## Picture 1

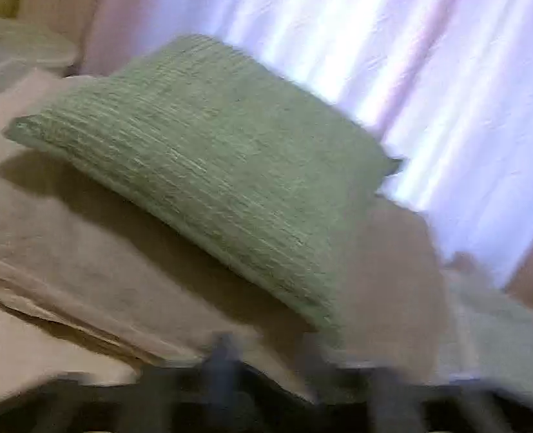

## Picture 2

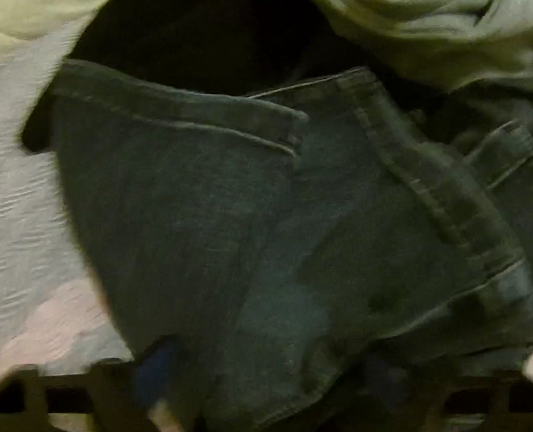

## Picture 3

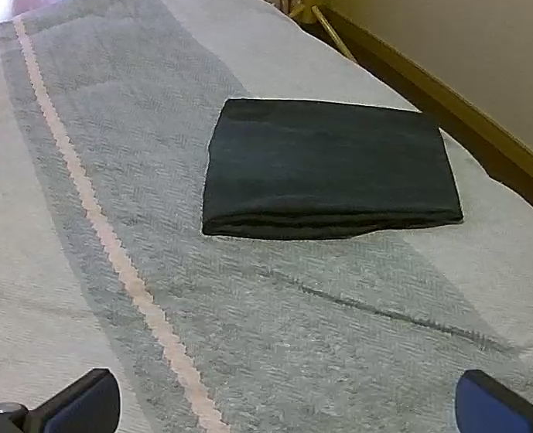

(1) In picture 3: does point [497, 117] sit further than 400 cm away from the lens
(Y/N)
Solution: N
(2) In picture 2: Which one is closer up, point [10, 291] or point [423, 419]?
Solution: Point [423, 419]
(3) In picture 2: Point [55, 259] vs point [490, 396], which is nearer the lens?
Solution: Point [490, 396]
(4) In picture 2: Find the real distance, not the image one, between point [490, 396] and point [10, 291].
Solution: 27.1 cm
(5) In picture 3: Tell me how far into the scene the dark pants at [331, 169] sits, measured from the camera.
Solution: 82.8 cm
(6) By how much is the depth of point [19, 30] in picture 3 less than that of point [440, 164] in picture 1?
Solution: 22.2 cm
